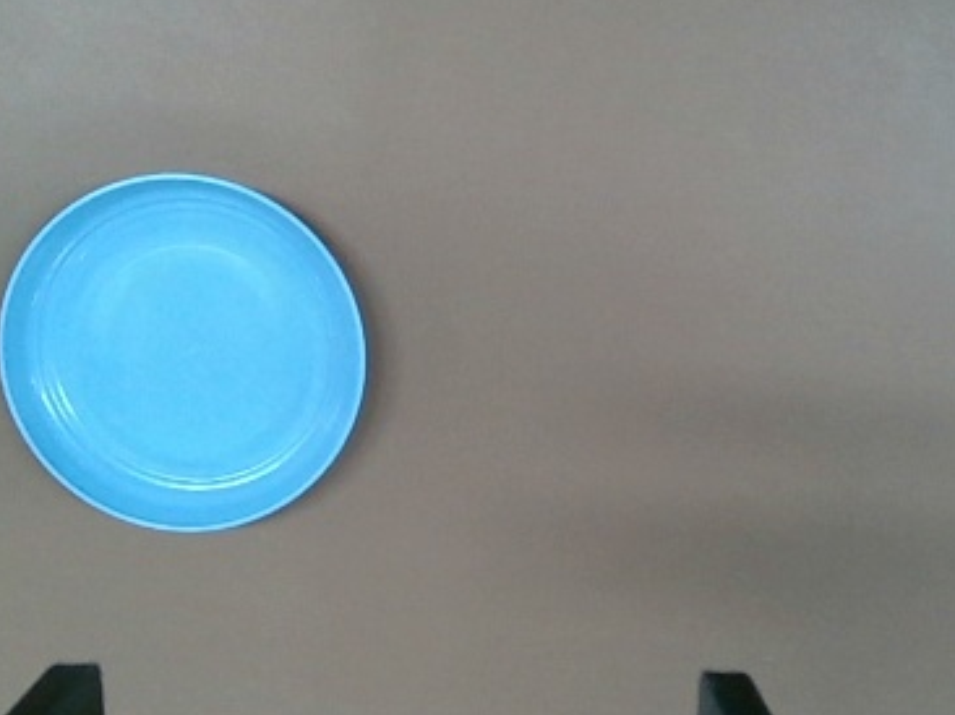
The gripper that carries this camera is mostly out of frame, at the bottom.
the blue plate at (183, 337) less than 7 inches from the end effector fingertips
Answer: no
